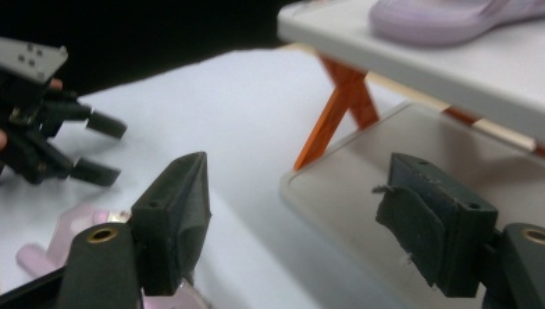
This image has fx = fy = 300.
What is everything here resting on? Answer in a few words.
A plain white tabletop
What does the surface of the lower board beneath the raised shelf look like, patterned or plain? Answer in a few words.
Plain and smooth
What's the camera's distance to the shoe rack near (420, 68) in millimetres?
approx. 139 millimeters
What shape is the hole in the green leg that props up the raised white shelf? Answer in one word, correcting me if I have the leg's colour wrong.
Orange
